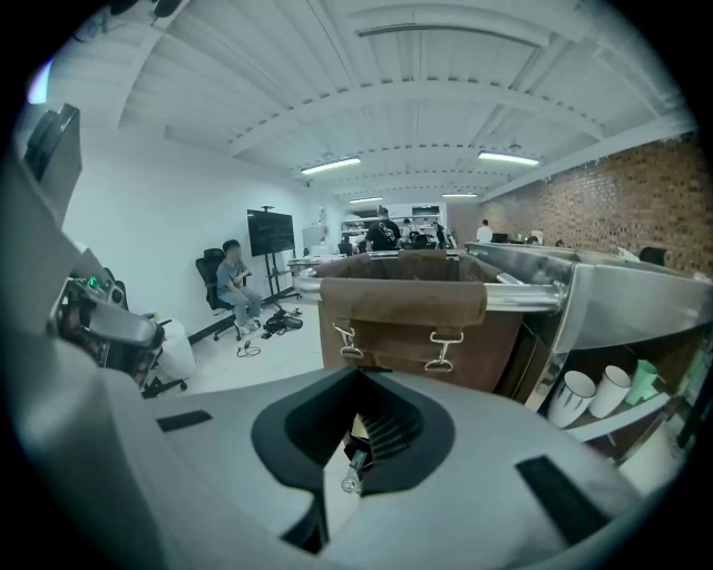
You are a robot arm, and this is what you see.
Input: What is the depth separation between point [269, 239] and point [303, 224], the farther of the two, in m?
Output: approximately 1.11 m
Input: What distance is point [388, 274] from the camera at, in m?
Output: approximately 0.58 m
Input: From the camera's point of view, how much farther is point [223, 196] than point [286, 372], in m?
Output: approximately 0.69 m
Input: In three-dimensional space, how far apart are point [286, 372] and point [243, 365], in m?
Output: approximately 0.55 m
Input: Camera-wise, point [456, 200] or point [243, 365], which is closer?
Output: point [243, 365]
Input: I need the actual distance from point [303, 224] to point [269, 239], not the on-screen one. Use m.
Output: approximately 1.34 m
Input: Can you measure point [456, 200] to point [223, 196], in m?
Output: approximately 5.67 m
